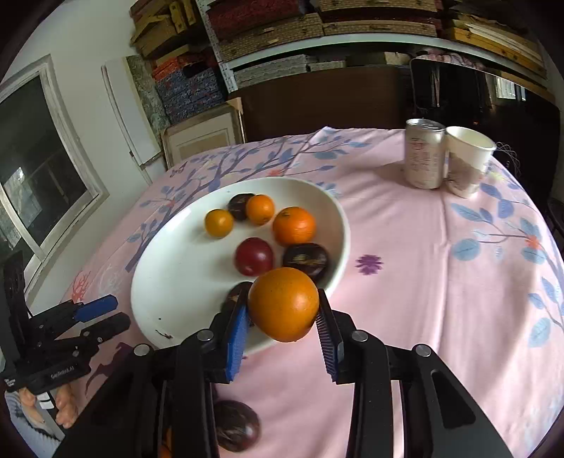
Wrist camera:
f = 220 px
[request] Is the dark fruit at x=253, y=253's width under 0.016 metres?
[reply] No.
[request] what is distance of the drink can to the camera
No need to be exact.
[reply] 0.23 metres.
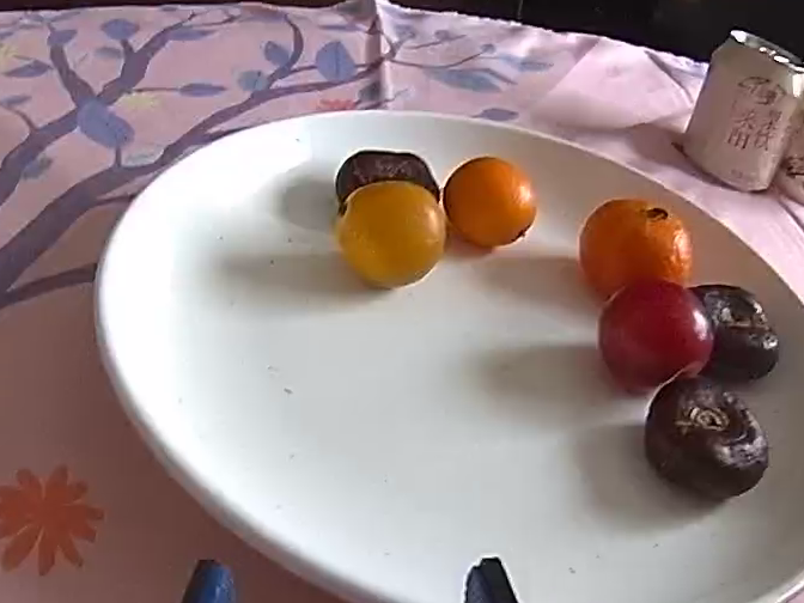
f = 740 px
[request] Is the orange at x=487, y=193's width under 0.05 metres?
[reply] Yes.
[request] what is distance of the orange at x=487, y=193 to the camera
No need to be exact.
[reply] 0.27 metres.
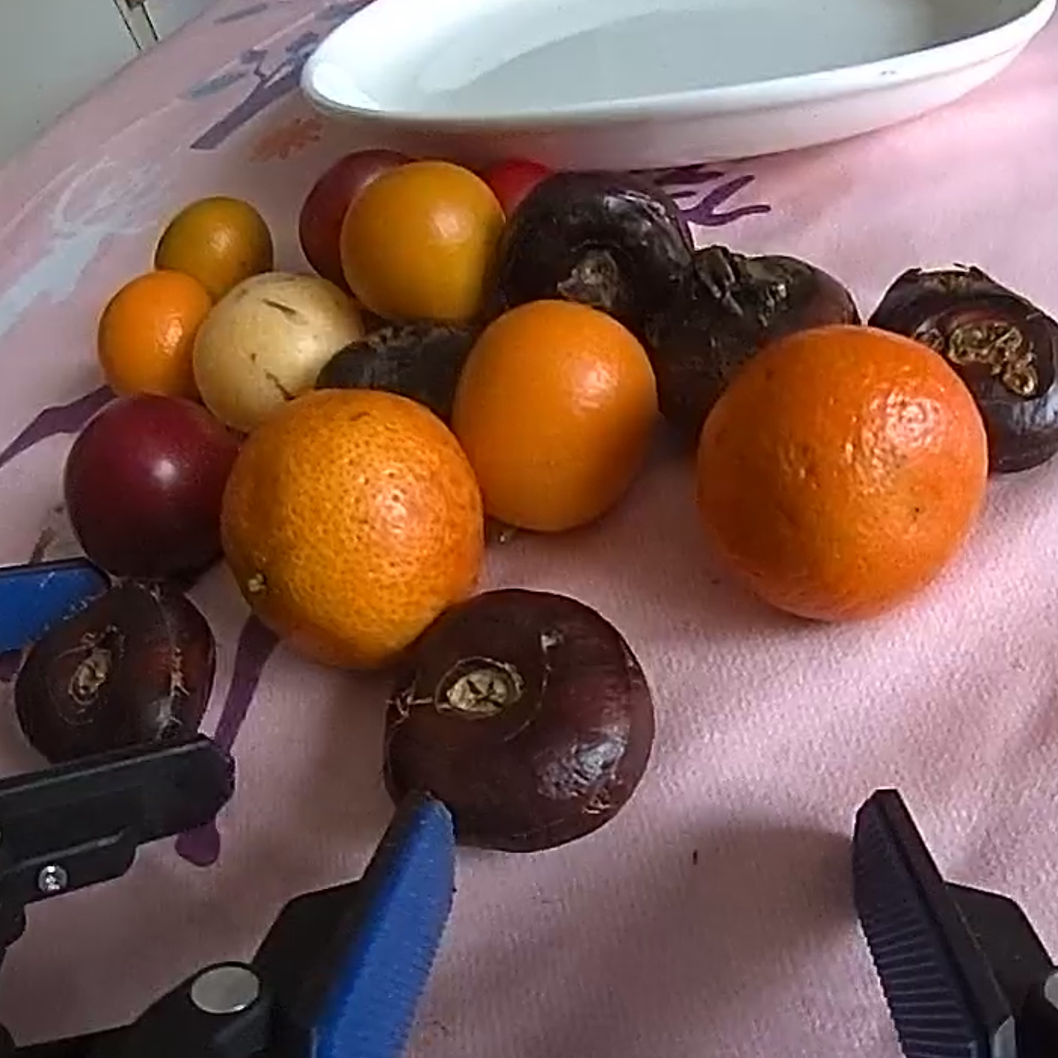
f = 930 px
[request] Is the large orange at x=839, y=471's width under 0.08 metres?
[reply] Yes.
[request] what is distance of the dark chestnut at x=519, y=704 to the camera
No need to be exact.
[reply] 0.13 metres.
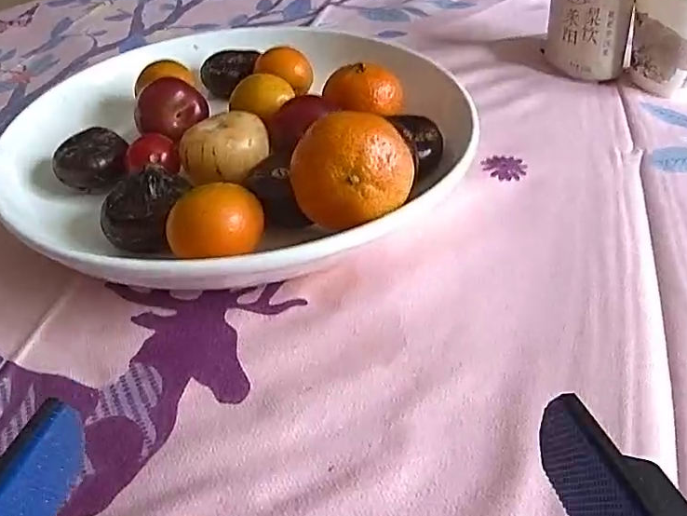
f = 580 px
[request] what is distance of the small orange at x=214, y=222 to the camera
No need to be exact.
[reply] 0.21 metres.
